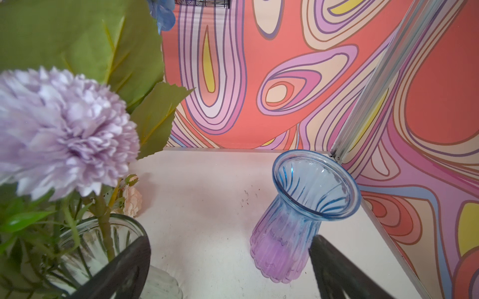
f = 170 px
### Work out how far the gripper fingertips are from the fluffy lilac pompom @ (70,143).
About 0.087m straight-line.

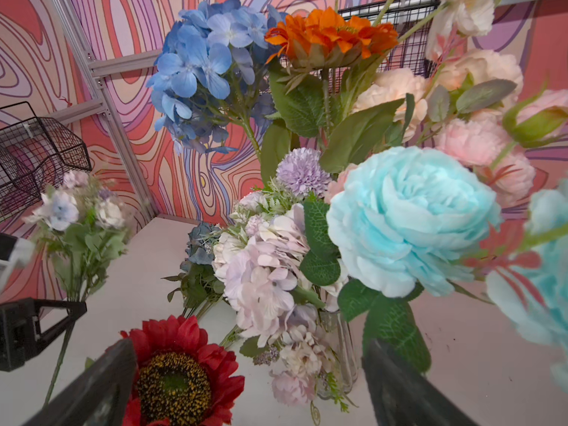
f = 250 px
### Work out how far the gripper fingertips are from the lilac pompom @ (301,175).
About 0.183m straight-line.

